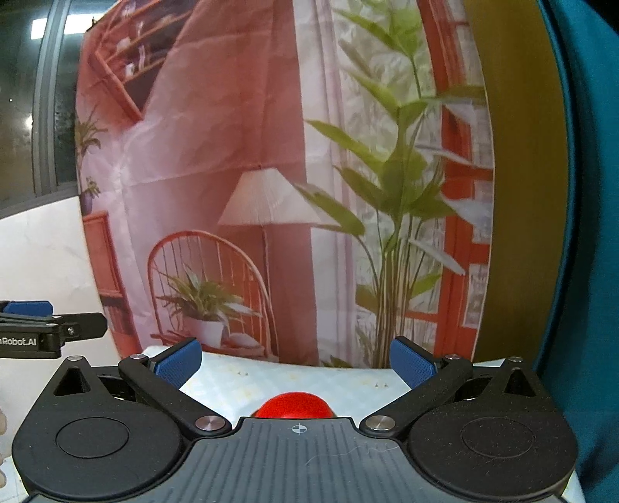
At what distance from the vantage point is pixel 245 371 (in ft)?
2.108

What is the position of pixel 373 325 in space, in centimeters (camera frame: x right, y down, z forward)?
(17.5, 12.6, 64.0)

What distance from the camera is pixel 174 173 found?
0.664 m

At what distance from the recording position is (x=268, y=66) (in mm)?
516

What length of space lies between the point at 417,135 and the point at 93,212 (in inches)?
38.63

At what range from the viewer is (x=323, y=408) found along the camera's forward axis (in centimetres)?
42.1

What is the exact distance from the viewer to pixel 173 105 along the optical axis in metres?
0.604

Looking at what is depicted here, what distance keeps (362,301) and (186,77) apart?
0.699m

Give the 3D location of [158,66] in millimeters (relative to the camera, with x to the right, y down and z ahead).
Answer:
(-378, -555, 573)

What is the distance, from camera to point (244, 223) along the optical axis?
2.137 feet

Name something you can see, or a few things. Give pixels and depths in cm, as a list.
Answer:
- bowl [296, 405]: 43.7 cm

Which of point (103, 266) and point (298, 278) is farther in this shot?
point (103, 266)

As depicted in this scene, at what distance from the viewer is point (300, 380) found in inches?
23.70

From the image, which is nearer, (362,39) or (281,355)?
(362,39)

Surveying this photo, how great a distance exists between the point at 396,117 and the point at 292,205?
0.287 meters

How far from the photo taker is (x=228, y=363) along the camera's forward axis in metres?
0.678

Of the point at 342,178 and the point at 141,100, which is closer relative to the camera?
the point at 342,178

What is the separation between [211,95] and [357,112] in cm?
34.3
